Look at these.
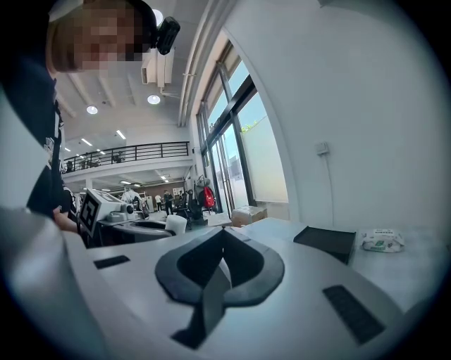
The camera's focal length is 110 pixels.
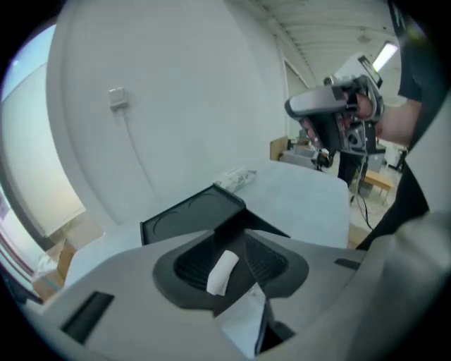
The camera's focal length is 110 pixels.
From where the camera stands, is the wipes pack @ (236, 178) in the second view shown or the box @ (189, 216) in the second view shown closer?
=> box
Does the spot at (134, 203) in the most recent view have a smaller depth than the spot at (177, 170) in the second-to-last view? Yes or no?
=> yes
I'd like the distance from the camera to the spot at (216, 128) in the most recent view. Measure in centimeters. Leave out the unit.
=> 68
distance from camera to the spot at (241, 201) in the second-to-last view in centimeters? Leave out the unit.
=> 220
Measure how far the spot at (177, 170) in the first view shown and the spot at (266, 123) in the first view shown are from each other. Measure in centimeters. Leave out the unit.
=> 466
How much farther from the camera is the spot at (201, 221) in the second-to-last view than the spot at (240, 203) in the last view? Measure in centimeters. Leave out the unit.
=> 289
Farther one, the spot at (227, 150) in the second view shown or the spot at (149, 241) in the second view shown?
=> spot at (227, 150) in the second view shown
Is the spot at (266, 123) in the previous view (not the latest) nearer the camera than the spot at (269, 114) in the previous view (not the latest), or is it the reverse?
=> spot at (269, 114) in the previous view (not the latest)
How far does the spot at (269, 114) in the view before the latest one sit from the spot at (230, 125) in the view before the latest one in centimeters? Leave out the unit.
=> 141
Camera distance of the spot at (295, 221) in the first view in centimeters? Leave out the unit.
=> 82
